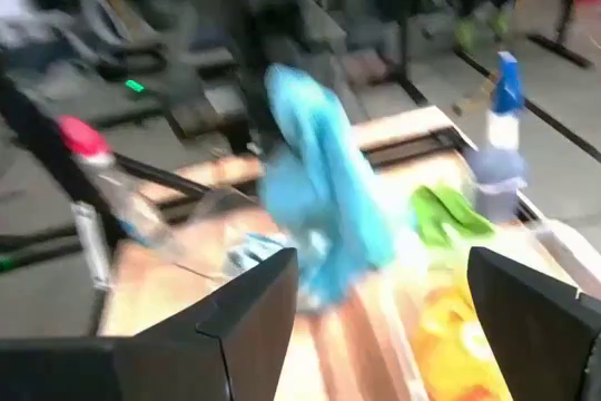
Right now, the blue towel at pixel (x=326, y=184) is 10.7 cm from the gripper tips.
